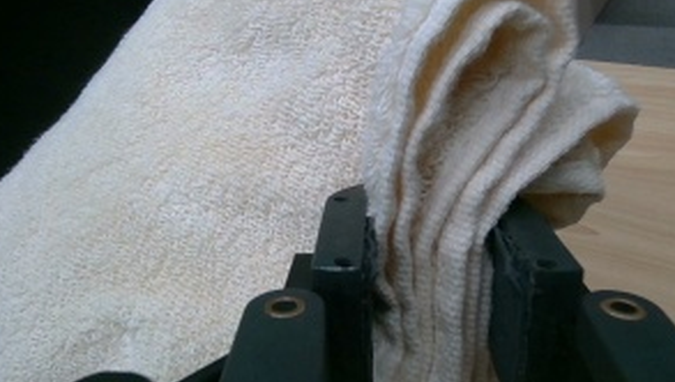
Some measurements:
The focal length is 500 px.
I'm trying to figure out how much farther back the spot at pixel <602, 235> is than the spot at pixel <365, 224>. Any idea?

0.223m

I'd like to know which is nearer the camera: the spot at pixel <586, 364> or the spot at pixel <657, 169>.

the spot at pixel <586, 364>

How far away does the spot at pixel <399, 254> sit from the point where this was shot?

0.082m

